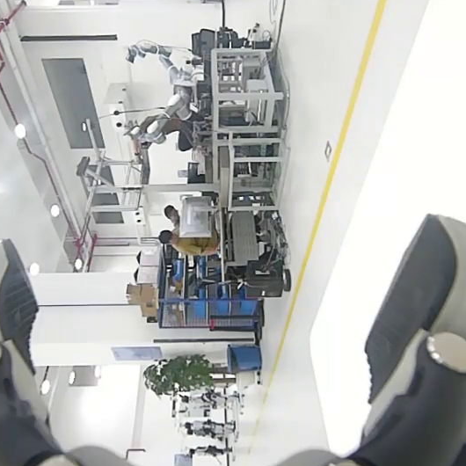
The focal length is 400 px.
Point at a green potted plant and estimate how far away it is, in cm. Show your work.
Location: (177, 374)
Opposite edges: (145, 381), (210, 368)
Apparent size = √((210 − 145)² + (381 − 368)²) = 66 px
Physical size ≈ 106.7 cm
Depth = focal length × physical size / apparent size = 400 × 106.7 / 66 = 646.7 cm
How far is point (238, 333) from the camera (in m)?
5.933
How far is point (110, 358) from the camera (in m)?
6.048
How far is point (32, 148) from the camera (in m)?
6.747
